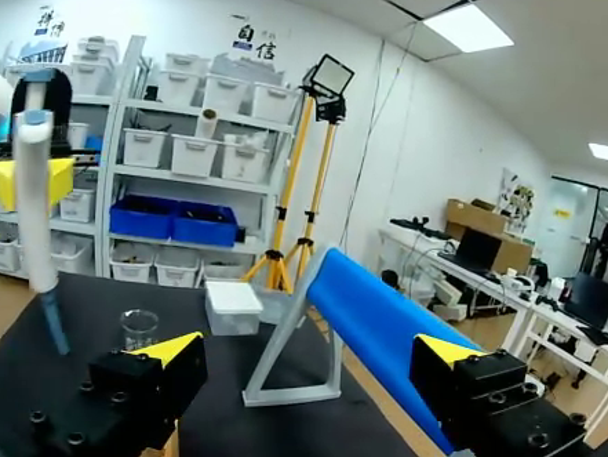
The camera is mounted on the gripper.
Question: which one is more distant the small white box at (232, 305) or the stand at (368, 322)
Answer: small white box

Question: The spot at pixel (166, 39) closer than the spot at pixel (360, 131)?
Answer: yes

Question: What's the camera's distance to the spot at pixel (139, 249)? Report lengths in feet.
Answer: 6.4

